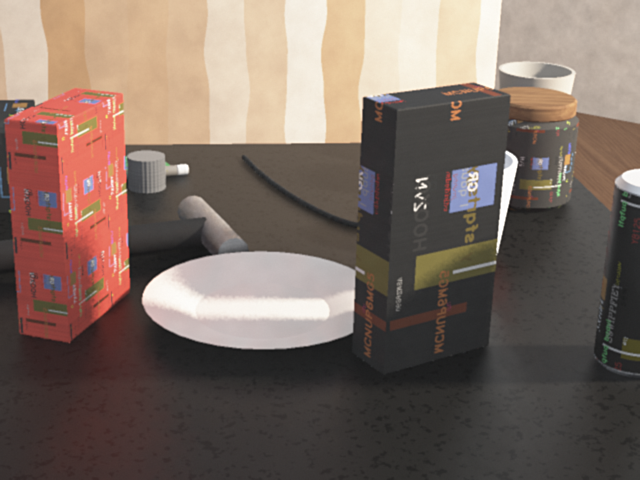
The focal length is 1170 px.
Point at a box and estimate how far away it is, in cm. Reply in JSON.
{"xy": [68, 211], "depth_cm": 79.0}
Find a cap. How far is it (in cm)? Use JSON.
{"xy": [146, 171], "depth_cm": 111.2}
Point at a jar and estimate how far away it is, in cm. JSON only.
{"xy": [541, 147], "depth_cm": 107.1}
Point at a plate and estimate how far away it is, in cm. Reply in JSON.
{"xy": [255, 300], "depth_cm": 88.4}
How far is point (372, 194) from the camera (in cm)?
75.8
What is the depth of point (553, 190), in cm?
109.1
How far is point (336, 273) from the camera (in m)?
0.914
